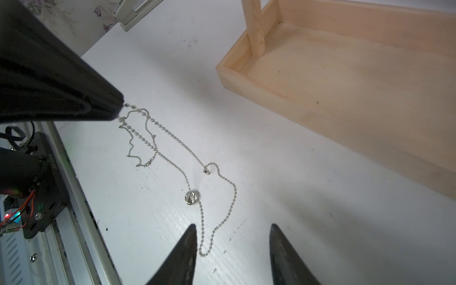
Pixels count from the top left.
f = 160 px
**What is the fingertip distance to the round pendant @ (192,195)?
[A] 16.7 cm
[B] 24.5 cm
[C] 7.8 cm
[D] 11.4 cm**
D

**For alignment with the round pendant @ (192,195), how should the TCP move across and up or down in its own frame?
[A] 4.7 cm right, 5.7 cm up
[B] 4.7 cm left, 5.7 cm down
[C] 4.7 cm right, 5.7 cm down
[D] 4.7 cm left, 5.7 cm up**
B

